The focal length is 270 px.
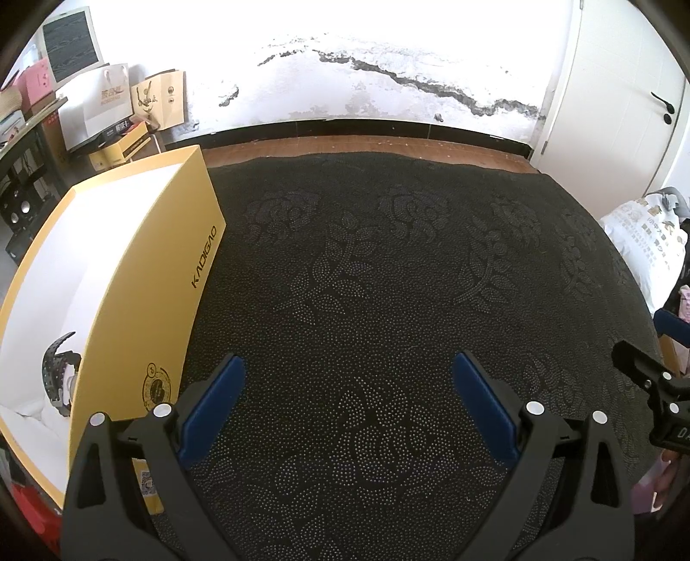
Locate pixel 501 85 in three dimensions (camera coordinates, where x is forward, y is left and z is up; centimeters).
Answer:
(107.9, -95.3, 119.0)

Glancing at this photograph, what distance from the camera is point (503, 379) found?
0.188 meters

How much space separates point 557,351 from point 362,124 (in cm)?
151.3

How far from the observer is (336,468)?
15.1 cm

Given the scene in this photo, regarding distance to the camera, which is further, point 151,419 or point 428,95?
point 428,95

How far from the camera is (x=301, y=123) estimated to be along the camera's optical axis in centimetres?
132.2

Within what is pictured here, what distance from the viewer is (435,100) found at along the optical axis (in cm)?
122.5

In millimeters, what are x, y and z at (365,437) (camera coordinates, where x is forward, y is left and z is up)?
(165, -14, -113)

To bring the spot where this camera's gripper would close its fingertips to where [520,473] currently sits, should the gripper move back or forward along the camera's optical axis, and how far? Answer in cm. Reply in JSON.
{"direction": "back", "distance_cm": 9.0}

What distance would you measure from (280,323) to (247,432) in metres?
0.096

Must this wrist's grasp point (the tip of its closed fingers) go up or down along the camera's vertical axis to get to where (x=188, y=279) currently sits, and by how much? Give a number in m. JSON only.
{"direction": "up", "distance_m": 0.034}

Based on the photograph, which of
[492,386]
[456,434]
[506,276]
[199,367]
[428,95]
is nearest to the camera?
[492,386]

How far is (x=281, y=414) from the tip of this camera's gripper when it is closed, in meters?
0.091

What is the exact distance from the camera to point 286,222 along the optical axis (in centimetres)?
29.0

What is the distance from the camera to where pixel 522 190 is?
0.366 m

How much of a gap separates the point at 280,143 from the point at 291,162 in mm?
1184

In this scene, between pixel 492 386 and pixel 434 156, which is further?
pixel 434 156

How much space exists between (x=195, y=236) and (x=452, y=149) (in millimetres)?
1586

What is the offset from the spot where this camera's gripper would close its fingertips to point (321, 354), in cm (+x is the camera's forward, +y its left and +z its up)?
(7.3, 1.9, -2.5)

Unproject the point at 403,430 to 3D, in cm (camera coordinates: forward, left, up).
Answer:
(16.8, -4.2, -11.0)

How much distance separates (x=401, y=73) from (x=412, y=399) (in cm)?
154.7

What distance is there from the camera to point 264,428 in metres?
0.166

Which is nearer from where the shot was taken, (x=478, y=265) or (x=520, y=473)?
(x=520, y=473)

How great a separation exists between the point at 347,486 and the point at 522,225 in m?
0.371

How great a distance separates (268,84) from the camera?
1.109m

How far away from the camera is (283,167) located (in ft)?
1.200

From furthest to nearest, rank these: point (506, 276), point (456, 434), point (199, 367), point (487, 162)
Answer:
point (487, 162)
point (506, 276)
point (199, 367)
point (456, 434)
